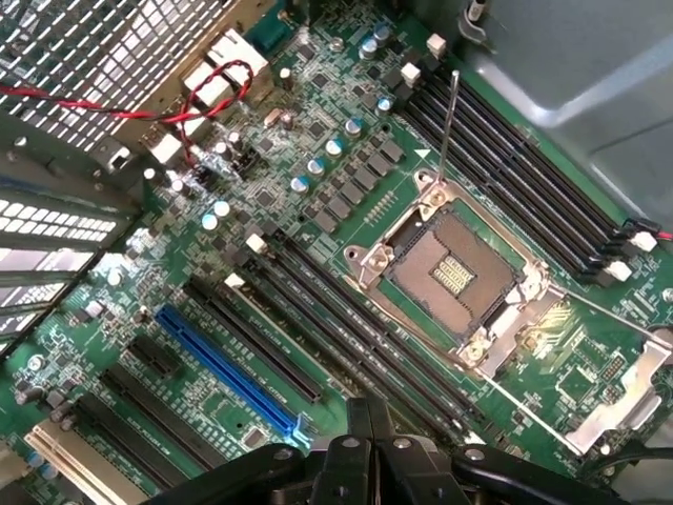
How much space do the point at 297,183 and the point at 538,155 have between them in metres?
0.130

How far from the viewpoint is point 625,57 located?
6.25 inches

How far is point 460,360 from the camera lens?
21.9 centimetres

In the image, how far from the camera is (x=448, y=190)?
0.730 feet

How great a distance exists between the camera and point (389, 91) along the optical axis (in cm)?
22.2

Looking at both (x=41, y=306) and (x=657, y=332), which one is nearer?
(x=41, y=306)

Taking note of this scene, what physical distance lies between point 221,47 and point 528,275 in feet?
0.632

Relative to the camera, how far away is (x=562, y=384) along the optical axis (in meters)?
0.225

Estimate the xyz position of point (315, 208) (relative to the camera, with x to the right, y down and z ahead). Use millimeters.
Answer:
(-10, -26, 220)

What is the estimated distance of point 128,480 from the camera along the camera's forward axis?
0.211 meters

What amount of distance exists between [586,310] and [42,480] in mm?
301

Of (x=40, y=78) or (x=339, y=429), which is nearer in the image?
(x=40, y=78)

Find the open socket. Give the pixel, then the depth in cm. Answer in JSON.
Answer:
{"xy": [452, 268], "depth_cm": 22.4}

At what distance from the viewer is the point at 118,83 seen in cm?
16.2

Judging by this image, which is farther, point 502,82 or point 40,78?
point 502,82

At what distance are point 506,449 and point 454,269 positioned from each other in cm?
10.1

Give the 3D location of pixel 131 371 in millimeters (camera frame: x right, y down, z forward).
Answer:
(-106, 60, 214)

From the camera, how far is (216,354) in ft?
0.677
